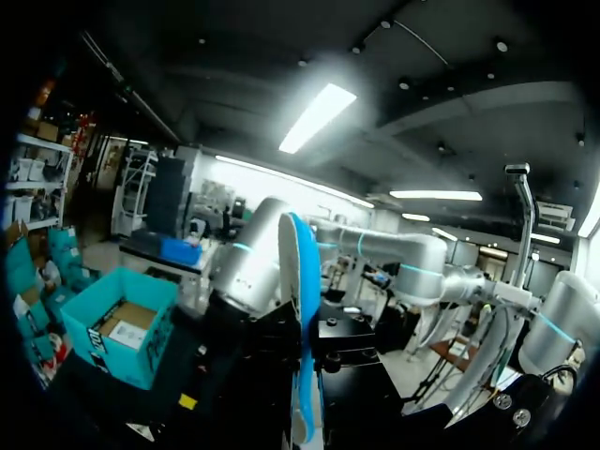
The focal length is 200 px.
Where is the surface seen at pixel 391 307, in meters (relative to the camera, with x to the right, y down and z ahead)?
(0.976, 0.882, 1.998)

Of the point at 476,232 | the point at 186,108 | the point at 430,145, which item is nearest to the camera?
the point at 430,145

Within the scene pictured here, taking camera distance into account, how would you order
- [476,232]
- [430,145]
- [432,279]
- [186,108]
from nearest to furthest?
[432,279], [430,145], [186,108], [476,232]

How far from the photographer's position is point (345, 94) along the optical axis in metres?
1.366

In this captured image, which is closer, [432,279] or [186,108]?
[432,279]

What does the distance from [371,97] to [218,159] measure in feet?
13.249

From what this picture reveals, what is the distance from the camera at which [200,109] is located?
3238mm

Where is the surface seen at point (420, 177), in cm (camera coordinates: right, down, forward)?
(240.7, -111.6, 356.8)

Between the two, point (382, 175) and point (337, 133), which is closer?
point (337, 133)

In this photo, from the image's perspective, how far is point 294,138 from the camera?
2.493 metres

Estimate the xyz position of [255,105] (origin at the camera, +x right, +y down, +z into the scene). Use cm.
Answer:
(-87.7, -218.0, 287.4)

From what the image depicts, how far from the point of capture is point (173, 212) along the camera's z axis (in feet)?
4.871

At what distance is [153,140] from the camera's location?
12.006 feet

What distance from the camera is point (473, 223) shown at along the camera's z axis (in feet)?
13.943

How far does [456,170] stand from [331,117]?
9.188ft

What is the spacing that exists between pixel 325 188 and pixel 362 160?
1422 mm

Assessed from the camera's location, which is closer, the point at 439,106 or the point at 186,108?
the point at 439,106

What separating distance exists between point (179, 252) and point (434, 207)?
569.9 centimetres

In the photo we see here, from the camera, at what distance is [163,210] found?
1444 millimetres

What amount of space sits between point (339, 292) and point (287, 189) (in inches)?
128.43

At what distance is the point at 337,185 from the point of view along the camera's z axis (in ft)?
16.408

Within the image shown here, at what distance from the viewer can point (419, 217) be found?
507.8cm

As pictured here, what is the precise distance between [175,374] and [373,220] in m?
5.476
